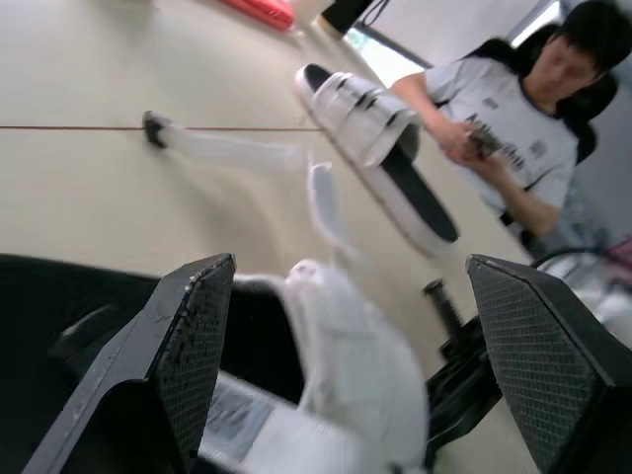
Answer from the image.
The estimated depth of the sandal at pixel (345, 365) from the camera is 6.8 inches.
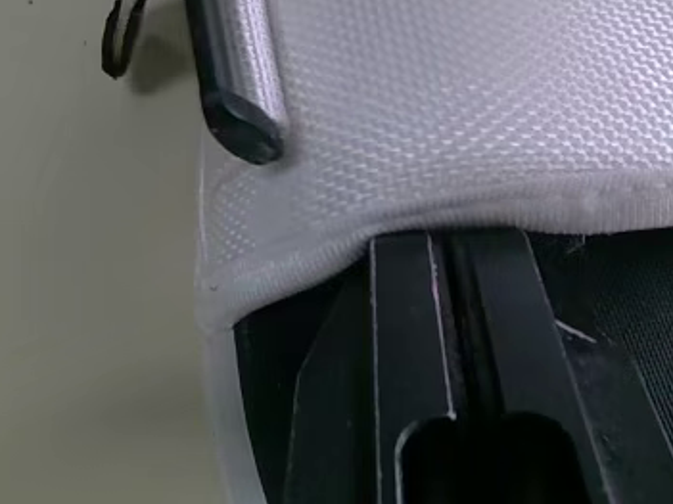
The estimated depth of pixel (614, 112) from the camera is 3.4 inches.
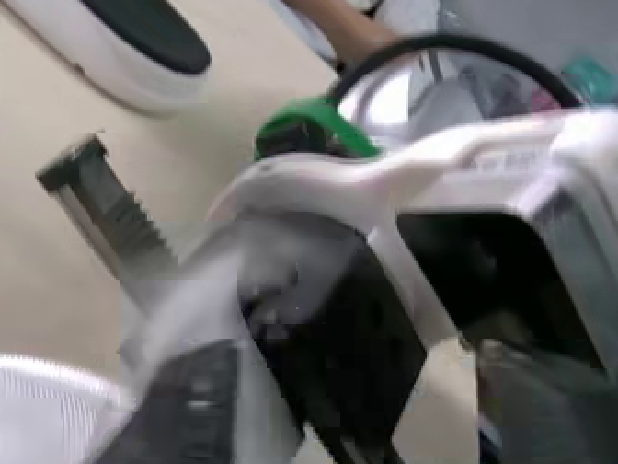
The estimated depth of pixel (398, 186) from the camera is 5.8 inches.
